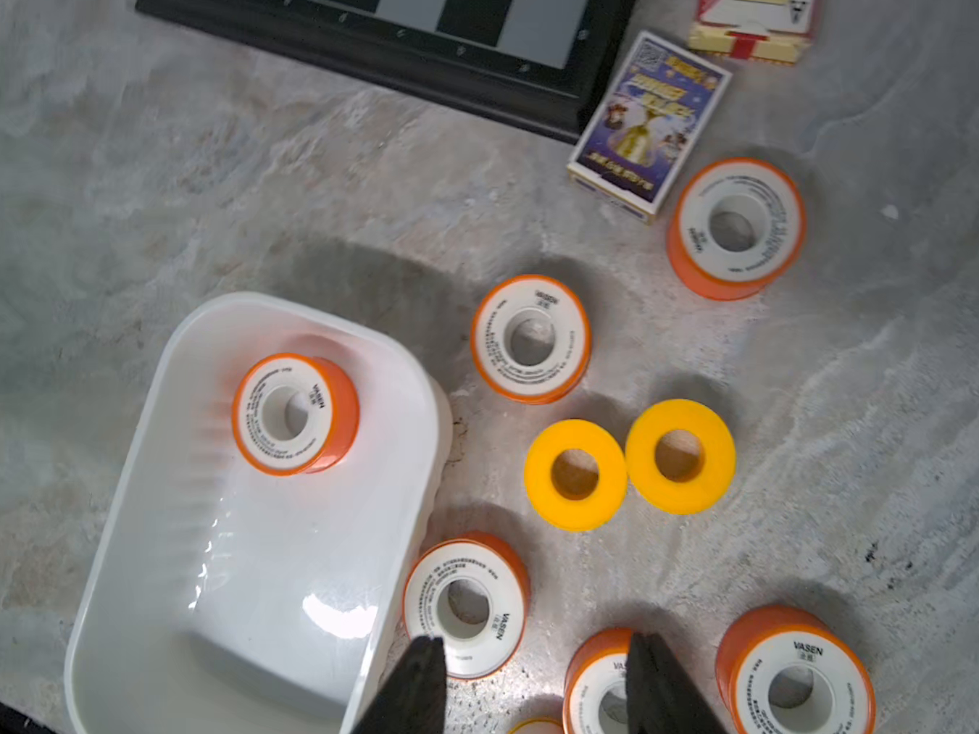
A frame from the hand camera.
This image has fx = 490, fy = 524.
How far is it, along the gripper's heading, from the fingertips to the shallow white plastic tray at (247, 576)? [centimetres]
Estimated 16.4 centimetres.
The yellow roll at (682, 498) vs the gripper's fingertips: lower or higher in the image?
The yellow roll at (682, 498) is higher in the image.
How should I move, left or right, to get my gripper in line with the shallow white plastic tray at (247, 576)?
Confirmed: left.
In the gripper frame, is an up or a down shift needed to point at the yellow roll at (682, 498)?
For pointing at the yellow roll at (682, 498), the required vertical shift in the gripper frame is down.
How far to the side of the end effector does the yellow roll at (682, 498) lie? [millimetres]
For the yellow roll at (682, 498): 84 millimetres to the right.
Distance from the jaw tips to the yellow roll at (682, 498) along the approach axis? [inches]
Approximately 5.9 inches.
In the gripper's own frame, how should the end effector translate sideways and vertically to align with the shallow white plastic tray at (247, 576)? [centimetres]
The in-plane displacement from the gripper axis to the shallow white plastic tray at (247, 576) amounts to 17.9 centimetres to the left and 15.5 centimetres down.
